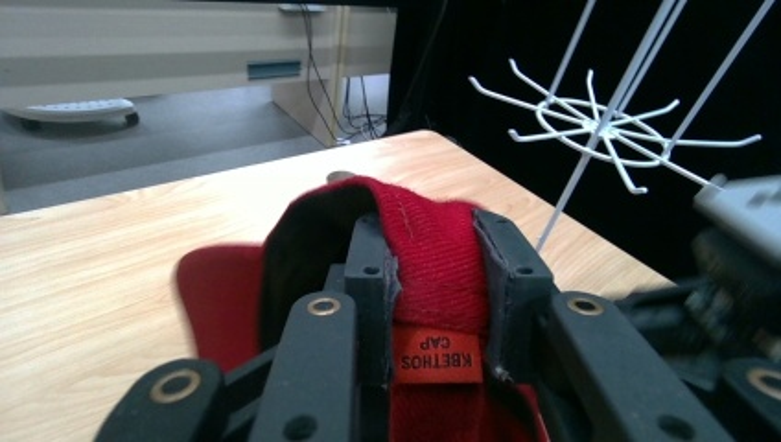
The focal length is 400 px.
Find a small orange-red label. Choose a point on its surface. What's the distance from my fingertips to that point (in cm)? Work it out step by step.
Where the fingertips would meet: at (424, 247), depth ≈ 11.4 cm
Small orange-red label: at (439, 354), depth ≈ 8.7 cm
Ahead = object depth - fingertip depth = 8.7 - 11.4 = -2.7 cm
Right of the fingertips ≈ 0.1 cm
Down from the fingertips ≈ 2.2 cm
Straight-line distance = sqrt(ahead^2 + right^2 + down^2) = sqrt((-2.7)^2 + 0.1^2 + 2.2^2) = 3.5 cm
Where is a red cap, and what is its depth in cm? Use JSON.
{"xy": [433, 249], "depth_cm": 9.2}
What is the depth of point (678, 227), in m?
0.972
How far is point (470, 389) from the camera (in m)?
0.089
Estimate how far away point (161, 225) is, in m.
0.433
